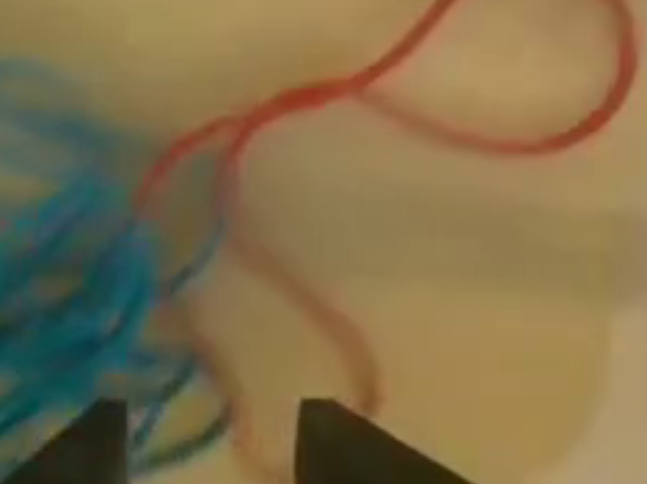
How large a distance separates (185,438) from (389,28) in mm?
87

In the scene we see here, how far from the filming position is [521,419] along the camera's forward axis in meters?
0.198

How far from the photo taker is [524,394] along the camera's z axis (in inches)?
7.69

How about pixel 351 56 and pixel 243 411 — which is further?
pixel 243 411

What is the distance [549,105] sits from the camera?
172 millimetres

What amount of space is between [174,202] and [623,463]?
11.7 cm

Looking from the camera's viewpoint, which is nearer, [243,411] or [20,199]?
[20,199]

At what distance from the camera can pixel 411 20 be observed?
0.159 metres

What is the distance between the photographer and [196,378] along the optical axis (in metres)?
0.174

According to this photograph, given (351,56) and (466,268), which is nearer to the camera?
(351,56)

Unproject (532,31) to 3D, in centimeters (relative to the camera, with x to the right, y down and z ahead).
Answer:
(3.4, -3.6, 16.6)

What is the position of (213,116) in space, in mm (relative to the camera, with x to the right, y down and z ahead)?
(-20, -22, 156)

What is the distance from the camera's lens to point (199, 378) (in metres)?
0.174

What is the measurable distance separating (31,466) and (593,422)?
148mm

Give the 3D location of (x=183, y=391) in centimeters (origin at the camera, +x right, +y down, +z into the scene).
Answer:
(-2.8, 3.0, 17.4)

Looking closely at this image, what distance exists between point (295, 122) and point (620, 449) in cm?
10.5

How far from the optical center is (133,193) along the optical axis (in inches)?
6.17

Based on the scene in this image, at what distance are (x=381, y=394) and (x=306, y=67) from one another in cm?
6.9

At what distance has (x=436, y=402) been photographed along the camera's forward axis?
191 millimetres

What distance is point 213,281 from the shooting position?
16.7 cm

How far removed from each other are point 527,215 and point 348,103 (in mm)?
42
